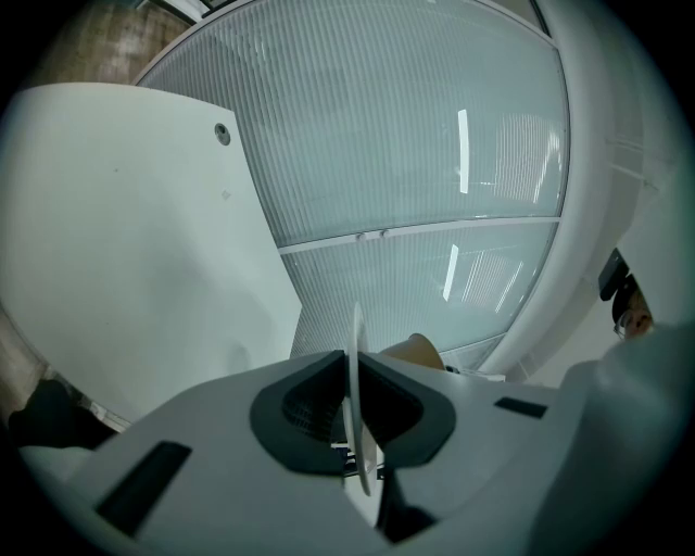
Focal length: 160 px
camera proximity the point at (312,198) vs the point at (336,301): The point at (312,198).
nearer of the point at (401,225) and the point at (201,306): The point at (201,306).
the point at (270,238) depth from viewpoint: 541 mm.
